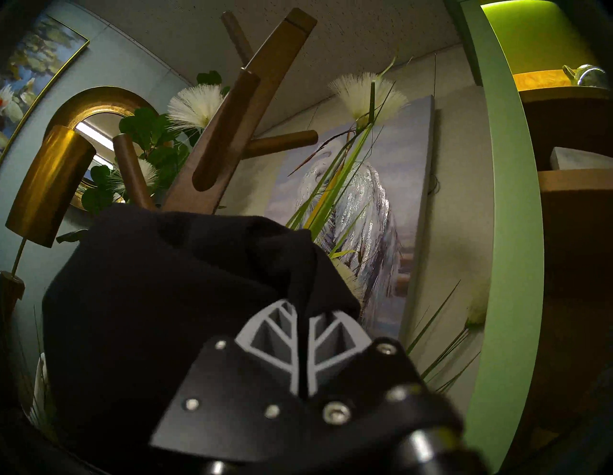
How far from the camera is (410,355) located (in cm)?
47.6

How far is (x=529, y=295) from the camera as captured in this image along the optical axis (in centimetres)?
17.5

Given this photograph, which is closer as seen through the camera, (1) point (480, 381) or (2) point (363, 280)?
(1) point (480, 381)

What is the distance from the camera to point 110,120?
1186 millimetres

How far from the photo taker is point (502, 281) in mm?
196

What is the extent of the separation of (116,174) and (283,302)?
1037 mm

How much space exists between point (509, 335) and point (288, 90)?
1531 millimetres

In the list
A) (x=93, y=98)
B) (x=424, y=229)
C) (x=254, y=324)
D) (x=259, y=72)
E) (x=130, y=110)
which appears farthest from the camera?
(x=130, y=110)

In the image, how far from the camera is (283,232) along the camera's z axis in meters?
0.138

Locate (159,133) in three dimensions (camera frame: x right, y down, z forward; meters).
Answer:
(-0.684, -0.489, 1.033)

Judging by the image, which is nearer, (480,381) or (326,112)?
(480,381)

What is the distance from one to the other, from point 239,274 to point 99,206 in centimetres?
112.8

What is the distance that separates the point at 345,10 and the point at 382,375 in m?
1.285

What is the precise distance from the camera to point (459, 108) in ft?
2.223

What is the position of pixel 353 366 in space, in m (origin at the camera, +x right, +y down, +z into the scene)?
(0.015, 0.039, 0.066)

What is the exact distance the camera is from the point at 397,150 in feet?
2.348

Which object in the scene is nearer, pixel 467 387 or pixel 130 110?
pixel 467 387

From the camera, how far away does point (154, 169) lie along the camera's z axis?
0.770 m

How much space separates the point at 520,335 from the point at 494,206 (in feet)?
0.448

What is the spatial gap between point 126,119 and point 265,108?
986 mm

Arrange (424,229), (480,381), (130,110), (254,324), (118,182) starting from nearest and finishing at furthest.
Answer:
(254,324), (480,381), (424,229), (118,182), (130,110)

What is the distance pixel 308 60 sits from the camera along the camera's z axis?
1.122 metres

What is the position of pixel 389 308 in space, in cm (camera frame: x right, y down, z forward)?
(20.0, 16.7, 52.1)
